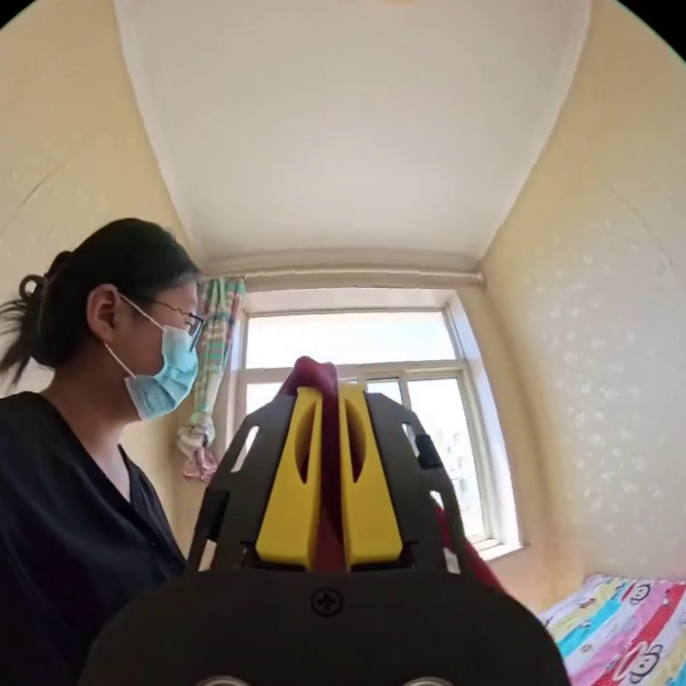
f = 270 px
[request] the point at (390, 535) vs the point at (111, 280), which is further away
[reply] the point at (111, 280)
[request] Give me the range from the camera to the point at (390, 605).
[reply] about 3.5 cm
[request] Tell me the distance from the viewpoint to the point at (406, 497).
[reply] about 6.6 cm
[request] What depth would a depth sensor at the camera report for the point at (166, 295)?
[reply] about 26.5 cm
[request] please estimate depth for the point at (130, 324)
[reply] about 23.5 cm
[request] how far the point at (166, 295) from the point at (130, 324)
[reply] about 5.2 cm
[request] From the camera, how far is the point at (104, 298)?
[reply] about 21.8 cm
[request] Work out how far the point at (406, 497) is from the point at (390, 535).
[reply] about 1.2 cm
